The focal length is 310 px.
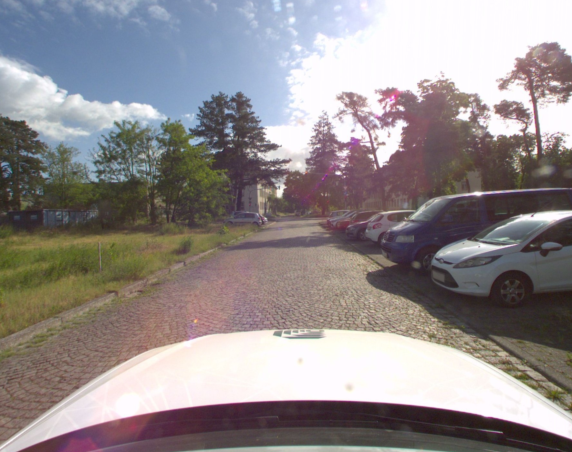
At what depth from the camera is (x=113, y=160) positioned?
2767 cm

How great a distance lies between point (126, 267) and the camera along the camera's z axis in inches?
304

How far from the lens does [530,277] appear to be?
16.0ft

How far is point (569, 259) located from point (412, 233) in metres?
2.93

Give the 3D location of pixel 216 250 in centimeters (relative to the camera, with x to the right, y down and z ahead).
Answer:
(-300, 102, 1373)

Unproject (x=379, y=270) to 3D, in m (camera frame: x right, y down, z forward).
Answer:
(2.55, 1.18, 8.49)

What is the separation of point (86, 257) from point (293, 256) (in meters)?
5.77

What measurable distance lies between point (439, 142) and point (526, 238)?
3060 cm

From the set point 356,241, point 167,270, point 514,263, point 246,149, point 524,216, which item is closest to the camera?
point 514,263

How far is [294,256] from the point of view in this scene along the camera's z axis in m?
10.4

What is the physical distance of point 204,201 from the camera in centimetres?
2858

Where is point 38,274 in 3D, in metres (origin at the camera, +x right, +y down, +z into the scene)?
(-5.33, 1.01, 6.97)

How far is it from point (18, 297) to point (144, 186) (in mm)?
25409

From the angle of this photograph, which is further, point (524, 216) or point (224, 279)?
point (224, 279)

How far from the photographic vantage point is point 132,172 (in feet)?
99.8

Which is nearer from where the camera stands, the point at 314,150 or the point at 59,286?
the point at 59,286

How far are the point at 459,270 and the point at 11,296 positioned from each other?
25.7 ft

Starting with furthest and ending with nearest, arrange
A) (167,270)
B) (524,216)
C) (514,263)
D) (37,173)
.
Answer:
1. (37,173)
2. (167,270)
3. (524,216)
4. (514,263)

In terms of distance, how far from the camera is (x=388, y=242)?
803 cm

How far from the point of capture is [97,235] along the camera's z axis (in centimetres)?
2191

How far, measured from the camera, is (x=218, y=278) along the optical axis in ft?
25.1

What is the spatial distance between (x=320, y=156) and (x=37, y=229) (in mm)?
59711

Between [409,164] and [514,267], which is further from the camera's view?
[409,164]
